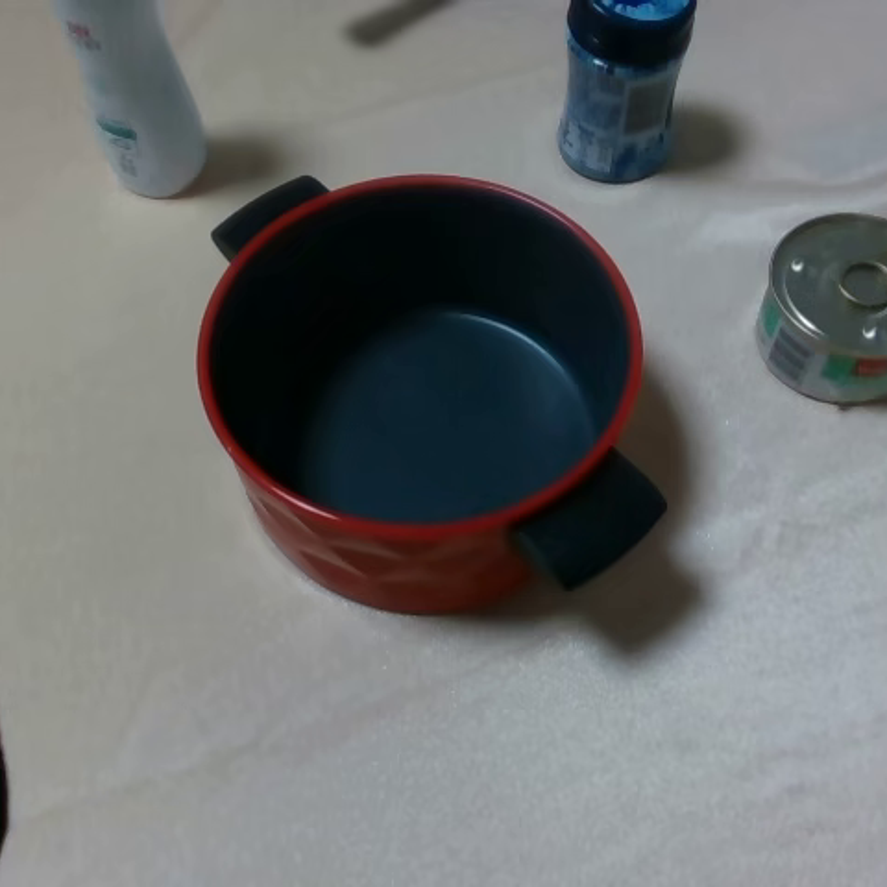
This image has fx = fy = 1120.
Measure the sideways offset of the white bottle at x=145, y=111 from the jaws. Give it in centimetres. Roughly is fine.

11 centimetres to the left

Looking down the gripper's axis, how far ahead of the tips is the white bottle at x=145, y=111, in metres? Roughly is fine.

0.37 metres

